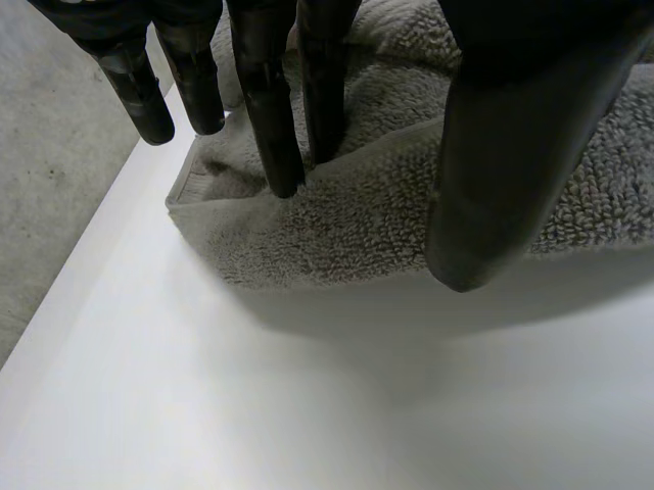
the spot at pixel [66, 50] vs the spot at pixel [18, 222] closest:
The spot at pixel [18, 222]
range the spot at pixel [31, 120] to the spot at pixel [17, 124]:
2 cm
distance the spot at pixel [146, 178] to the spot at pixel [56, 195]:
14 cm
direct distance the spot at pixel [66, 50]–the spot at pixel [97, 231]:
33 cm
depth to the spot at pixel [56, 195]:
59 cm
the spot at pixel [146, 178] depth:
57 cm
